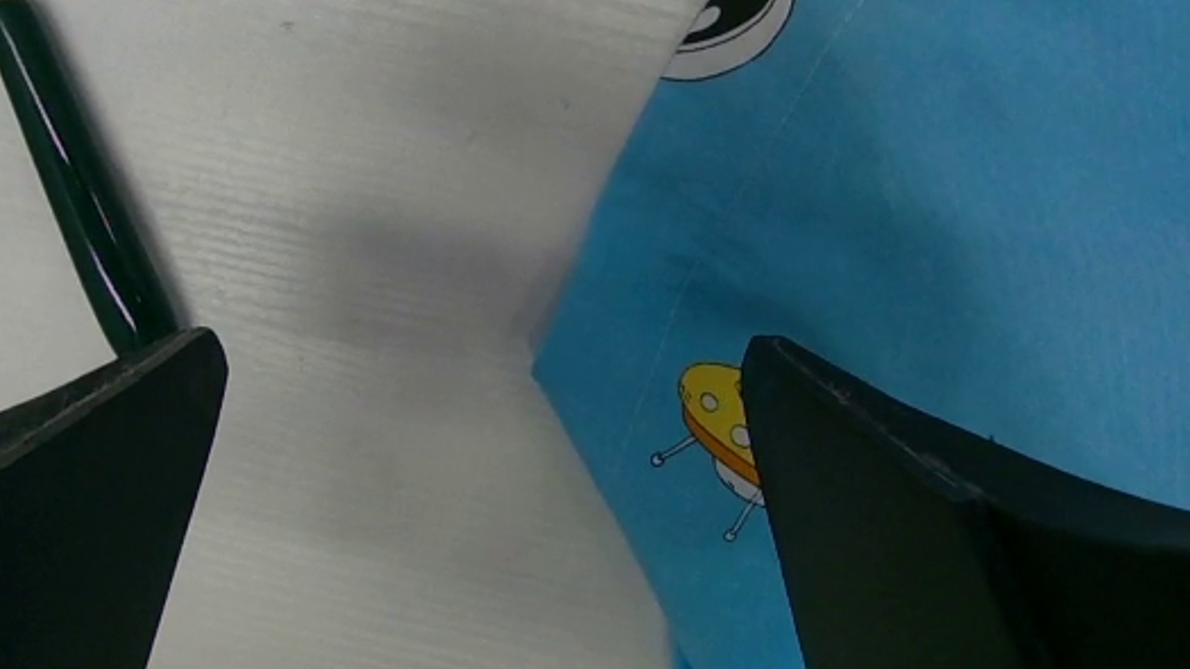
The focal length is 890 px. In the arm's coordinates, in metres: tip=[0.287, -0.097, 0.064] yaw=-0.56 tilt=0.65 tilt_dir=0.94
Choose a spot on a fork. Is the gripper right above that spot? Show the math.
Fork: at (48, 146)
Where the gripper would land: (480, 273)
Error right in the picture ~ -0.089 m
Error up in the picture ~ 0.029 m
Picture right, in the arm's axes = (cos(yaw), sin(yaw)) = (cos(-0.56), sin(-0.56)) = (0.847, -0.531)
Picture up, in the arm's axes = (-sin(yaw), cos(yaw)) = (0.531, 0.847)
Move = error right * picture right + error up * picture up = -0.089 * (0.847, -0.531) + 0.029 * (0.531, 0.847) = (-0.060, 0.072) m
Goal = tip + move = (0.287, -0.097) + (-0.060, 0.072) = (0.227, -0.025) m
Length of the move = sqrt((-0.060)**2 + 0.072**2) = 0.094 m
Lined up (within 0.02 m)? 0.094 >= 0.02, so no
